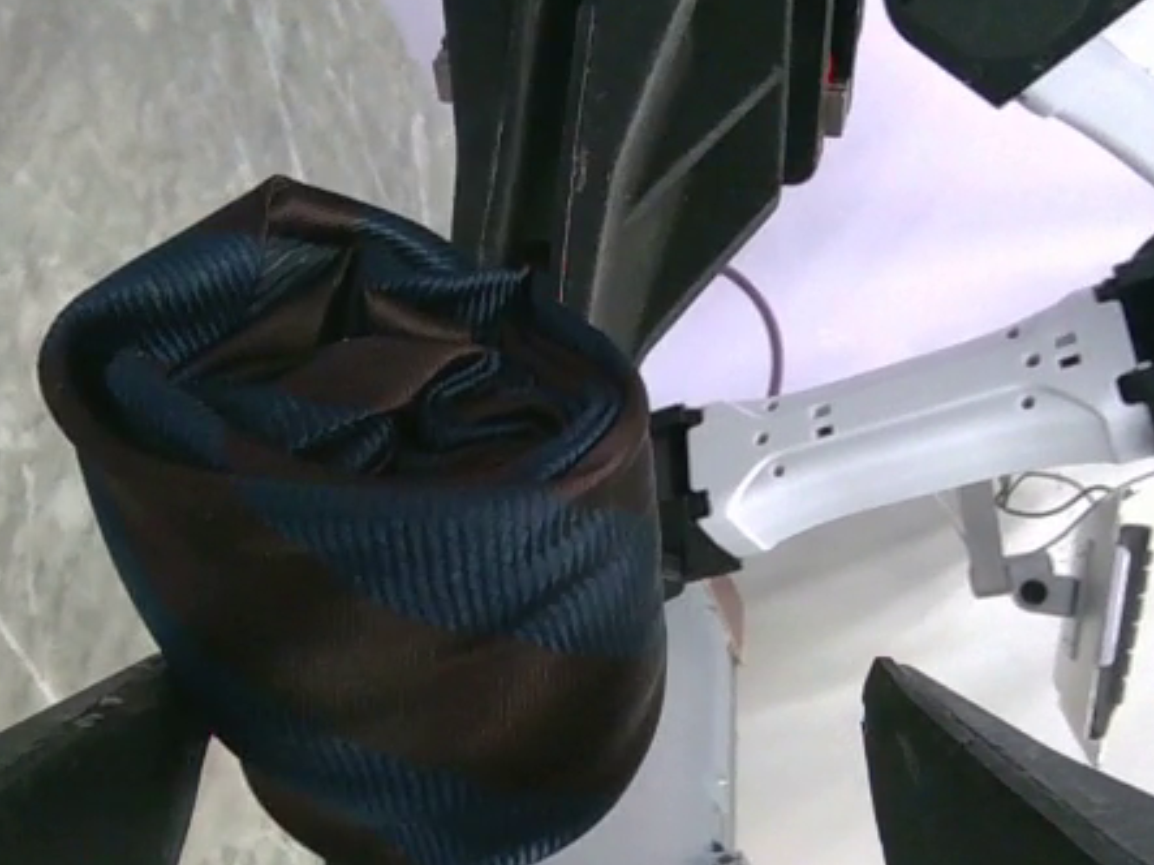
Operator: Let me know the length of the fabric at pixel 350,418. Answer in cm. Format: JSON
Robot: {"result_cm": 8.8}
